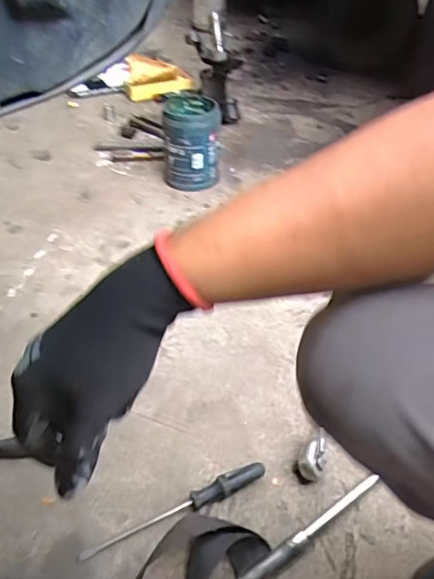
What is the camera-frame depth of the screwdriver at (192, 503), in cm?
64.1
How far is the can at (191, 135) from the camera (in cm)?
121.1
